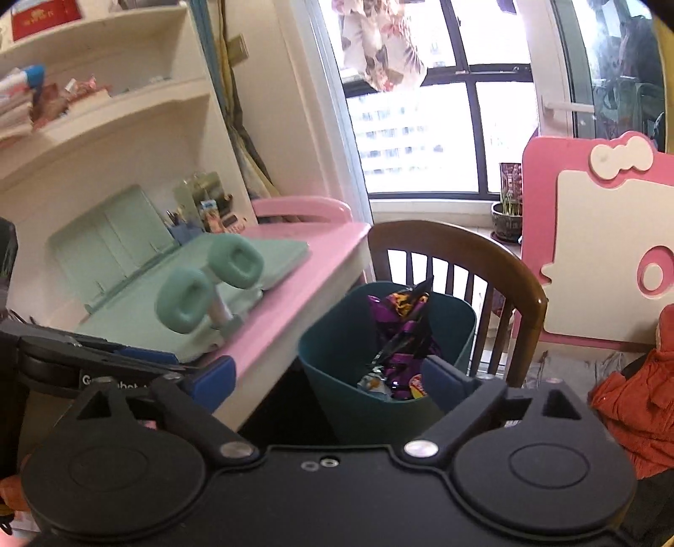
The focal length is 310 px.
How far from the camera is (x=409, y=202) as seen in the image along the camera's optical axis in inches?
98.41

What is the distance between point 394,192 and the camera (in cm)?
256.8

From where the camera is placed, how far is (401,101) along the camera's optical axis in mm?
2038

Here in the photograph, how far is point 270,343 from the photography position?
18.88 inches

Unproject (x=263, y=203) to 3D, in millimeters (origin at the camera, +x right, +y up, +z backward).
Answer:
(-199, 245, -886)

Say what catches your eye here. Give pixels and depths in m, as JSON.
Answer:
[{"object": "chip bag", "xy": [400, 324], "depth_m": 0.433}, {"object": "bin", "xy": [379, 404], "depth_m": 0.336}]

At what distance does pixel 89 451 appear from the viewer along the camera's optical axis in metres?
0.044

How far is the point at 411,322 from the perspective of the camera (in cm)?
43.5

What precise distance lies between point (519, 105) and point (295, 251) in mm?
2064

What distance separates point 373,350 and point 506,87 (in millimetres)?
2111

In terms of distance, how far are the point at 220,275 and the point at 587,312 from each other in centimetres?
71.4

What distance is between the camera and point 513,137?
177.7 centimetres

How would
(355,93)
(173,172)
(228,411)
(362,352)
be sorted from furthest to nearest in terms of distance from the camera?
(355,93), (173,172), (362,352), (228,411)

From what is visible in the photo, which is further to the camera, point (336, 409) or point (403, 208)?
point (403, 208)

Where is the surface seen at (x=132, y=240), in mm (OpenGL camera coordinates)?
(-521, 121, -696)

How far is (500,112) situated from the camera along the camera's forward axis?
5.635 feet

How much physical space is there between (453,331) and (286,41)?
0.792 metres

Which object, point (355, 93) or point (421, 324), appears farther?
point (355, 93)
